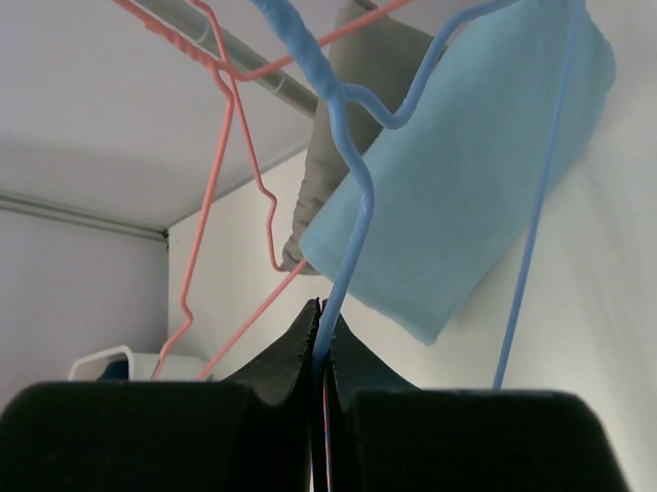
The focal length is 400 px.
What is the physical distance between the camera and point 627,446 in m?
0.36

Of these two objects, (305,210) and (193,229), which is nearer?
(305,210)

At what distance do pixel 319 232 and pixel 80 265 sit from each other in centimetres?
78.6

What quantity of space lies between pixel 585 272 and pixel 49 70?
0.68 m

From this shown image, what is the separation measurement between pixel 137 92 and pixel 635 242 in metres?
0.64

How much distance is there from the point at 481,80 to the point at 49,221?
0.89m

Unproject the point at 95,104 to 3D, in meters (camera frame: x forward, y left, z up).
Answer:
(0.576, 0.337, 0.211)

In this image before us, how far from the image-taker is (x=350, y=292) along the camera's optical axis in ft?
1.02

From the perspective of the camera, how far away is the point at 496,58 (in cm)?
26.8

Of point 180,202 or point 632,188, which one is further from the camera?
point 180,202

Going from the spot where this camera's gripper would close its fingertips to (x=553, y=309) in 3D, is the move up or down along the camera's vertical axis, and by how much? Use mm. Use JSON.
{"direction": "down", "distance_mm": 43}

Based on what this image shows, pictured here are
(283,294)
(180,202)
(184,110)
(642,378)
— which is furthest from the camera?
(180,202)

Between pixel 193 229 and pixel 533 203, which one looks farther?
pixel 193 229

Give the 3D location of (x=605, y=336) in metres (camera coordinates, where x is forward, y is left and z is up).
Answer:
(0.390, -0.271, -0.086)

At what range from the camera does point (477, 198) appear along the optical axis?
34.3 cm

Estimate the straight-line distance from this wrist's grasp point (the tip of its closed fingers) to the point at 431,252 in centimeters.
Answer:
21.8

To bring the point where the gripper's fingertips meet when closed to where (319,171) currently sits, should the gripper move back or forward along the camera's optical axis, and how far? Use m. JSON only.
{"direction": "forward", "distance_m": 0.191}

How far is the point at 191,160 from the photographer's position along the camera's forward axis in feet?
2.42

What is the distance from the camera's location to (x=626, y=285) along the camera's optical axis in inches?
15.22

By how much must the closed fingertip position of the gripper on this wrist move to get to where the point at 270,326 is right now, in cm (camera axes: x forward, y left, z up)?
(54.0, 9.5, -11.2)

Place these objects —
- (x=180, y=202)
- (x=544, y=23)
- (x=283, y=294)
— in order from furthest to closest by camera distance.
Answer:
(x=180, y=202) → (x=283, y=294) → (x=544, y=23)

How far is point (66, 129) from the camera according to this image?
0.62 metres

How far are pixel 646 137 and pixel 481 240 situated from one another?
0.20 m

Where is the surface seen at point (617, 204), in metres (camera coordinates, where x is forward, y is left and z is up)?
(0.403, -0.293, 0.046)

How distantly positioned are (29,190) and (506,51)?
0.86 metres

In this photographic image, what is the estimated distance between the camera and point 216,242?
83.3 cm

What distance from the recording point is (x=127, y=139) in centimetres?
66.1
